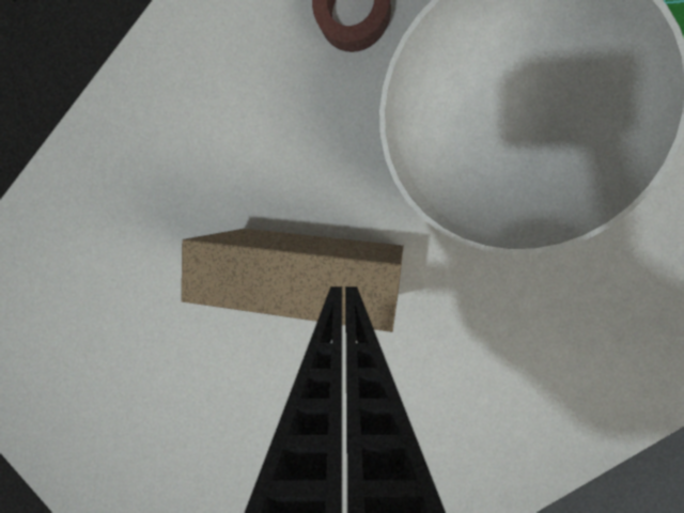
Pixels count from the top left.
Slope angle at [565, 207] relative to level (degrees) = 60°
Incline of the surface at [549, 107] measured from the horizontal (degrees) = 12°
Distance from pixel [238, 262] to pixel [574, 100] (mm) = 237 millimeters
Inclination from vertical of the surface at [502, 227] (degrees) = 30°
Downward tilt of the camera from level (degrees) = 77°
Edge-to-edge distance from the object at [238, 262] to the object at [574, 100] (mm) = 26 millimeters
